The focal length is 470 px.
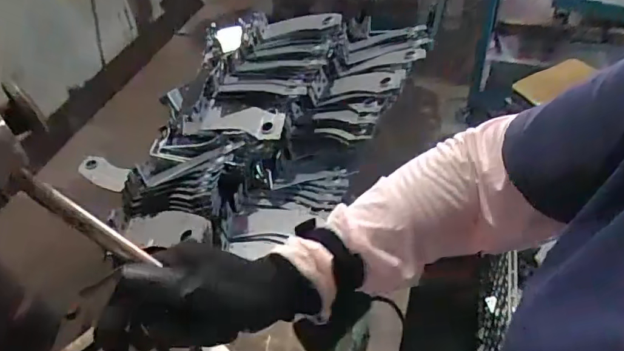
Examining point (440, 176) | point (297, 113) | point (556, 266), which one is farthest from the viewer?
point (297, 113)

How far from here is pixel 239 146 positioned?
2.622 feet

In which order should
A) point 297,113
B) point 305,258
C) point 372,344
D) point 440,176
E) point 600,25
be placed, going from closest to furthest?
point 305,258
point 440,176
point 372,344
point 297,113
point 600,25

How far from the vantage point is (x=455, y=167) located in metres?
0.40

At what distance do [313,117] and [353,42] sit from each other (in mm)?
260

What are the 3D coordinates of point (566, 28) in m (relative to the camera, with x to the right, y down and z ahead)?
(1.118, -0.645, 2.077)

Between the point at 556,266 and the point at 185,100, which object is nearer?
the point at 556,266

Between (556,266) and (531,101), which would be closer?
(556,266)

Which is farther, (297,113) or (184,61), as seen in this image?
(184,61)

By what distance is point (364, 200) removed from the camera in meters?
0.40

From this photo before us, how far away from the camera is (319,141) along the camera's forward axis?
873 mm

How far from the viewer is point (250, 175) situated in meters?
0.86

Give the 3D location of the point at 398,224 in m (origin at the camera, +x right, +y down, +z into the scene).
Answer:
(0.070, 0.040, 0.387)

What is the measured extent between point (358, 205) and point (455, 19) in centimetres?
102.2

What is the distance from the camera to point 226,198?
831 millimetres

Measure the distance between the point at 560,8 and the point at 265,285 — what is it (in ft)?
7.61

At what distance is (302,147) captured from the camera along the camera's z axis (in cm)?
88.0

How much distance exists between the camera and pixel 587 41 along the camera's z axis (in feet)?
6.61

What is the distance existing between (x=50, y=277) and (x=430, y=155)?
0.50 meters

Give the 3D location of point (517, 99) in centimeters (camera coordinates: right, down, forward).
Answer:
(55.6, -20.6, 127.8)

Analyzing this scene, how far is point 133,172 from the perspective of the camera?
81.6 cm

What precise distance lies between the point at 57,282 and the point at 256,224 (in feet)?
1.01

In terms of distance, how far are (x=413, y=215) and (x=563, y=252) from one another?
12.7cm
